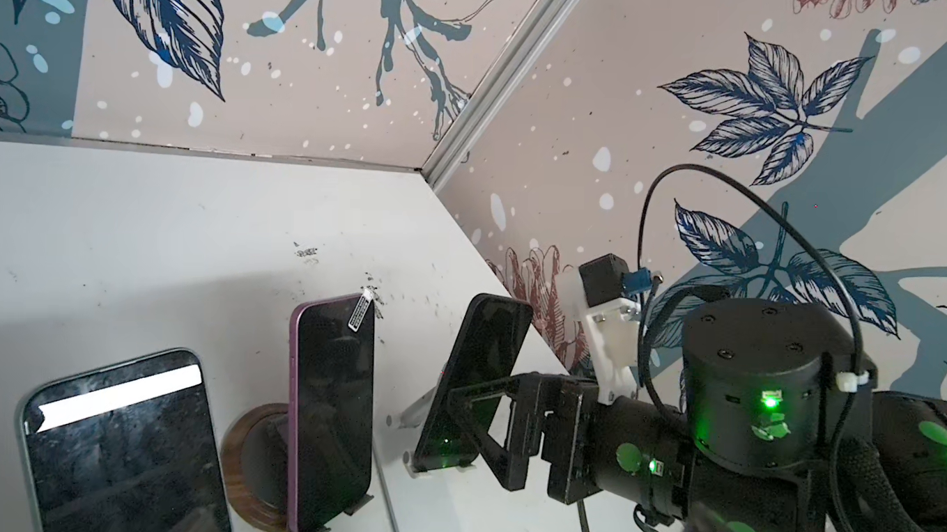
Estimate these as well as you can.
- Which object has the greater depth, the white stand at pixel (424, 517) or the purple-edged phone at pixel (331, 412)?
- The white stand
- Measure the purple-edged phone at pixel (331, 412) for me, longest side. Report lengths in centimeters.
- 14.4 cm
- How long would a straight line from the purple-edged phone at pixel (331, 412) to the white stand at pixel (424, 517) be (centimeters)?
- 15.7 cm
